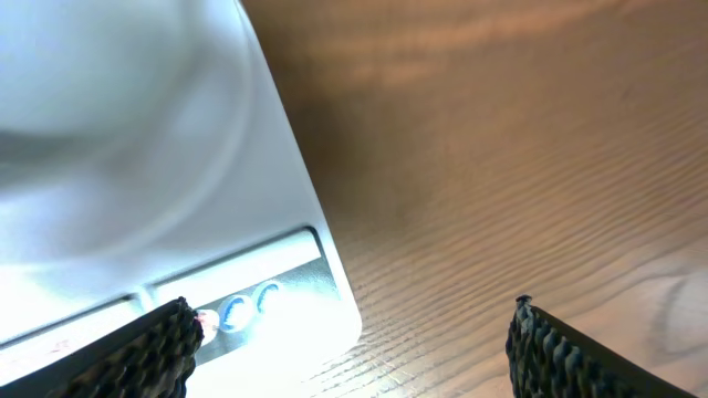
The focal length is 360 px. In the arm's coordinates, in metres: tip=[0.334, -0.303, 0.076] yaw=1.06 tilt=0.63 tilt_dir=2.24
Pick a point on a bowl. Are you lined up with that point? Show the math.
Bowl: pixel (90, 66)
Where the gripper would land if lowered vertically: (315, 293)
Offset right in the image ≈ -0.083 m
Offset up in the image ≈ 0.078 m
Image right, in the arm's axes = (cos(yaw), sin(yaw)) = (cos(1.06), sin(1.06)) = (0.489, 0.872)
Image up, in the arm's axes = (-sin(yaw), cos(yaw)) = (-0.872, 0.489)
Move = offset right · image right + offset up · image up = -0.083 · (0.489, 0.872) + 0.078 · (-0.872, 0.489) = (-0.109, -0.034) m
Target = tip + move = (0.334, -0.303) + (-0.109, -0.034) = (0.225, -0.337) m
Length of the move = √((-0.109)² + (-0.034)²) = 0.114 m
Lined up (within 0.02 m)? 0.114 ≥ 0.02, so no
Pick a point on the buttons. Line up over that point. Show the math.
Buttons: pixel (249, 312)
Where the gripper would land if lowered vertically: (315, 293)
Offset right in the image ≈ -0.028 m
Offset up in the image ≈ -0.008 m
Image right, in the arm's axes = (cos(yaw), sin(yaw)) = (cos(1.06), sin(1.06)) = (0.489, 0.872)
Image up, in the arm's axes = (-sin(yaw), cos(yaw)) = (-0.872, 0.489)
Move = offset right · image right + offset up · image up = -0.028 · (0.489, 0.872) + (-0.008) · (-0.872, 0.489) = (-0.007, -0.028) m
Target = tip + move = (0.334, -0.303) + (-0.007, -0.028) = (0.327, -0.331) m
Length of the move = √((-0.007)² + (-0.028)²) = 0.029 m
Lined up before moving (within 0.02 m)? 0.029 ≥ 0.02, so no
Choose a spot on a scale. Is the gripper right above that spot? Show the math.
Scale: pixel (276, 210)
Where the gripper would land if lowered vertically: (315, 293)
Offset right in the image ≈ -0.018 m
Offset up in the image ≈ 0.035 m
Image right, in the arm's axes = (cos(yaw), sin(yaw)) = (cos(1.06), sin(1.06)) = (0.489, 0.872)
Image up, in the arm's axes = (-sin(yaw), cos(yaw)) = (-0.872, 0.489)
Move = offset right · image right + offset up · image up = -0.018 · (0.489, 0.872) + 0.035 · (-0.872, 0.489) = (-0.039, 0.001) m
Target = tip + move = (0.334, -0.303) + (-0.039, 0.001) = (0.295, -0.302) m
Length of the move = √((-0.039)² + 0.001²) = 0.039 m
Lined up (within 0.02 m)? 0.039 ≥ 0.02, so no
